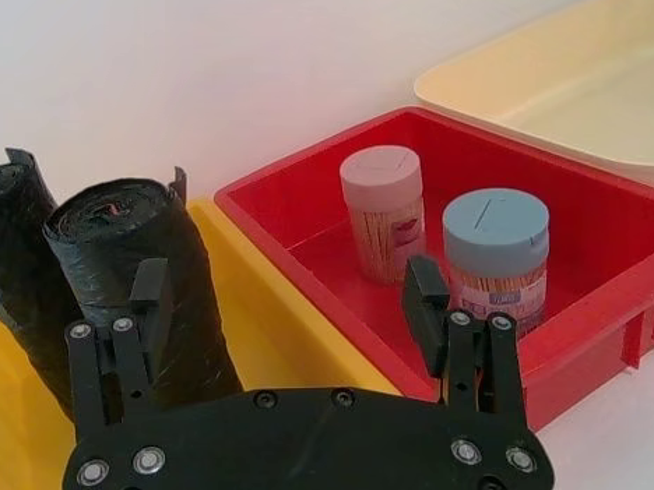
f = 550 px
<question>Which of the two, the pink-lidded jar at column 382, row 215 or the blue-lidded jar at column 495, row 256, is further from the camera?
a: the blue-lidded jar
b: the pink-lidded jar</question>
<answer>b</answer>
<question>how long is the thing, the pink-lidded jar at column 382, row 215
a: 13.5 cm
b: 9.0 cm
c: 6.0 cm</question>
<answer>b</answer>
<question>I need the width of the pink-lidded jar at column 382, row 215.
a: 4.7 cm
b: 2.9 cm</question>
<answer>a</answer>
<question>Estimate how far the pink-lidded jar at column 382, row 215 lies from the blue-lidded jar at column 495, row 256 in the physical scene.
a: 34.5 cm
b: 9.2 cm
c: 22.2 cm
d: 14.3 cm</question>
<answer>b</answer>
